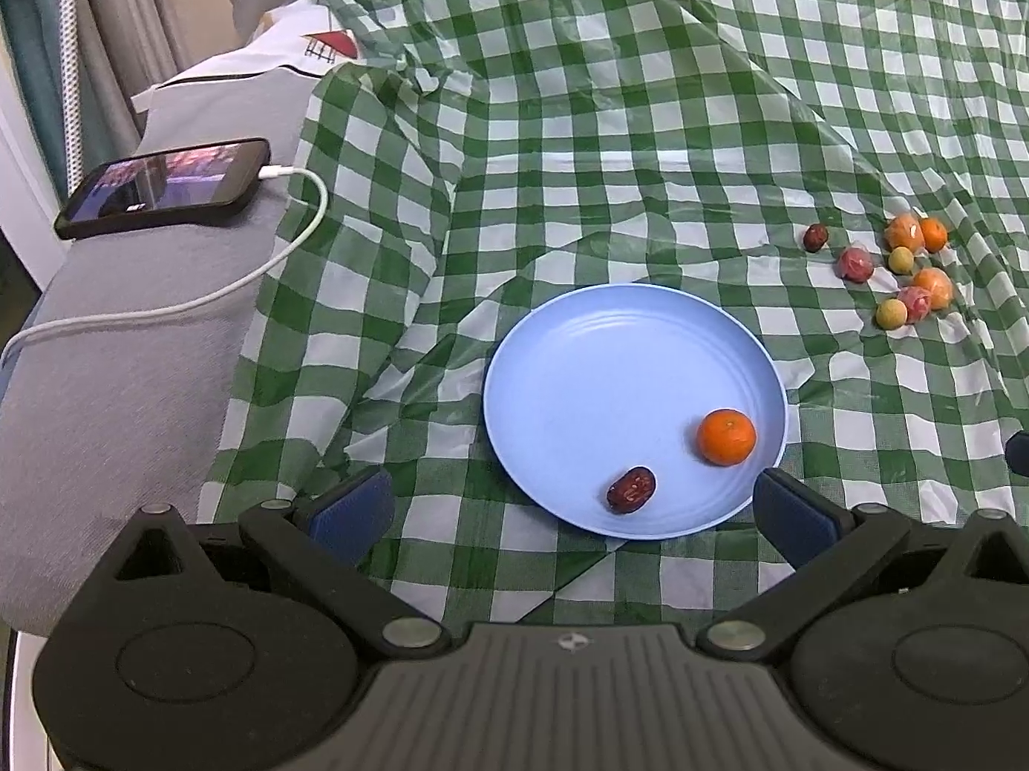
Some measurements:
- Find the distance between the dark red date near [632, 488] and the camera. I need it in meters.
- 0.310m, roughly.
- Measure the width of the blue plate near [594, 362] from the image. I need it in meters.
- About 0.197m, judging by the image.
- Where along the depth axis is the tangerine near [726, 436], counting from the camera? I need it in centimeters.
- It's roughly 32.8cm from the lens.
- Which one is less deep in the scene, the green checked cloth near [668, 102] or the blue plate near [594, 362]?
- The blue plate is nearer the lens.
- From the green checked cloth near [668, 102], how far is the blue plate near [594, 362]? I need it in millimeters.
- 333mm or so.
